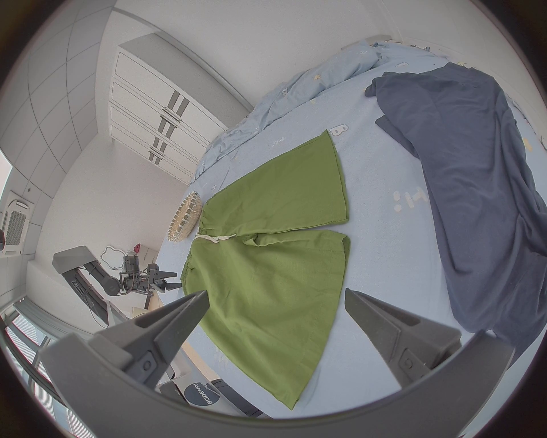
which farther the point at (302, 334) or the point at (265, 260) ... The point at (265, 260).
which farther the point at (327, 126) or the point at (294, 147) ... The point at (294, 147).
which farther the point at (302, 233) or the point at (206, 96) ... The point at (206, 96).
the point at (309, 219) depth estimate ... 24.0cm.
